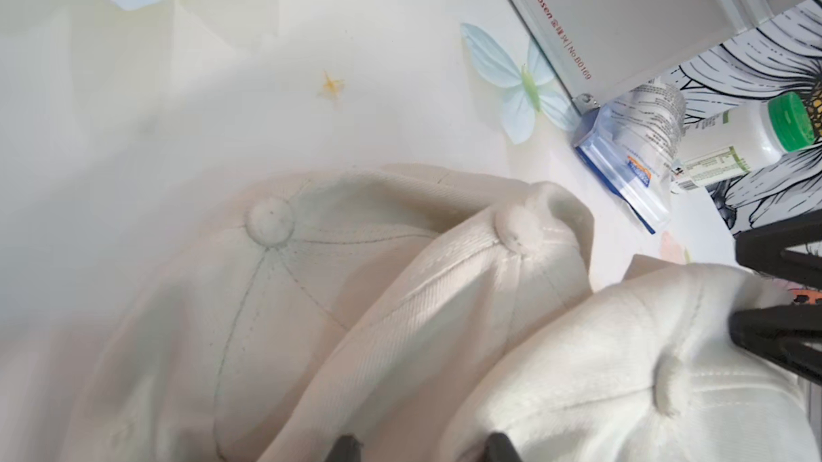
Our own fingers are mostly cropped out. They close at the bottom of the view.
Would the gripper have to move left or right to meet the white green-lidded bottle? right
fingertips to the white green-lidded bottle, forward component along the approach axis only? Use cm. No need to be exact. 27
